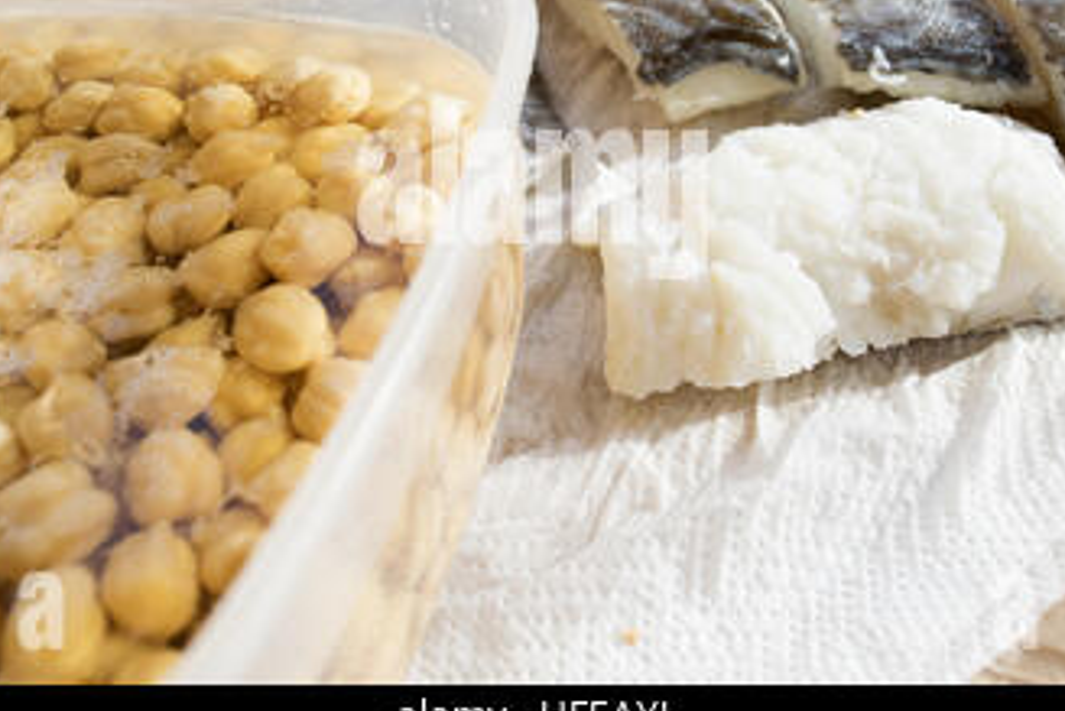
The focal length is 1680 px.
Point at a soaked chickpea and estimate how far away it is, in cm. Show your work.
Pixel: (150, 582)
Edges: (147, 637), (154, 524)
Span in pixels = sqrt((154 - 147)**2 + (637 - 524)**2) = 113 px
Physical span ~ 1.2 cm
Distance from the camera = focal length * physical span / span in pixels = 1680 * 1.2 / 113 = 17.8 cm
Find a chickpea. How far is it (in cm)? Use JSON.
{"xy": [43, 521], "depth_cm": 18.8}
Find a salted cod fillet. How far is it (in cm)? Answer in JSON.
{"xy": [855, 245], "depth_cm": 26.0}
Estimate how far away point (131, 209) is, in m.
0.225
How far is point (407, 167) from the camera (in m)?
0.224
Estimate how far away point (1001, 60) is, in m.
0.301
